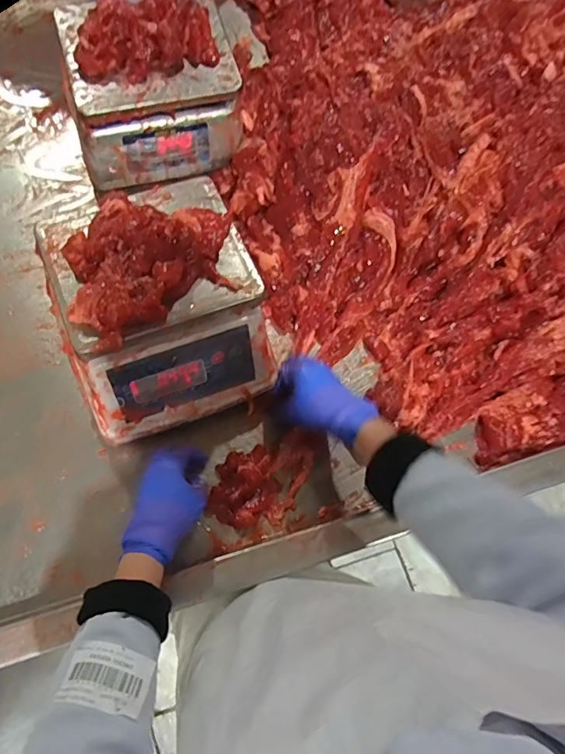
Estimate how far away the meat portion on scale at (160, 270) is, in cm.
47.8
